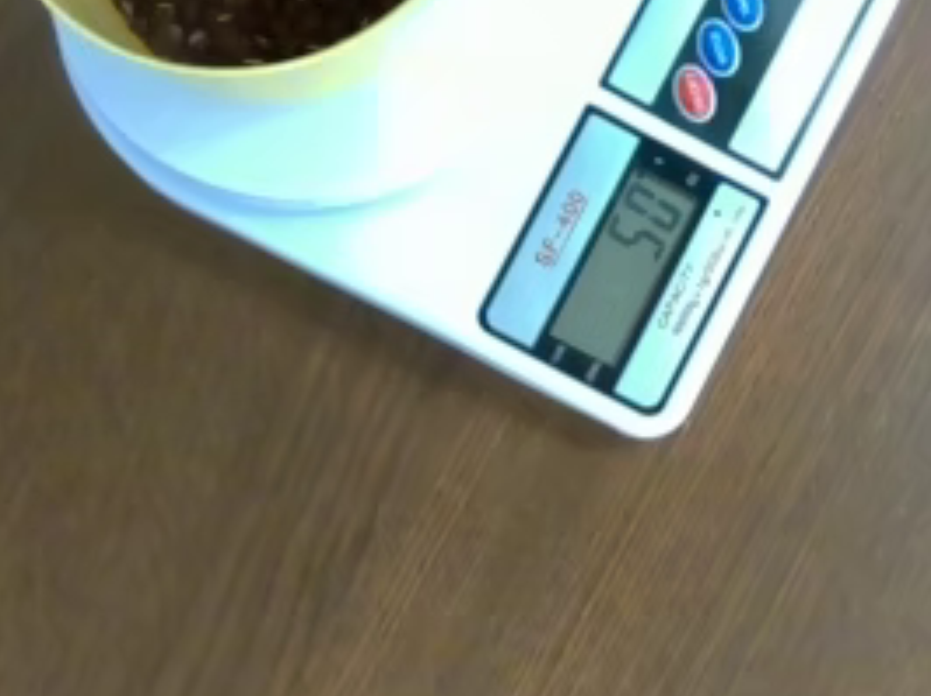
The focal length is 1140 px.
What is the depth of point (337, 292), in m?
0.330
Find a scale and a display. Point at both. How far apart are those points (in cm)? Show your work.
Scale: at (540, 187), depth ≈ 30.6 cm
Display: at (642, 232), depth ≈ 30.7 cm
Difference in the image plane ≈ 3.0 cm
Depth difference = 30.7 − 30.6 = 0.1 cm
Straight-line distance = √(difference in the image plane² + depth difference²) = √(3.0² + 0.1²) = 3.0 cm
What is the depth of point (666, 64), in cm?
30.8
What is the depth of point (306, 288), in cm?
33.1
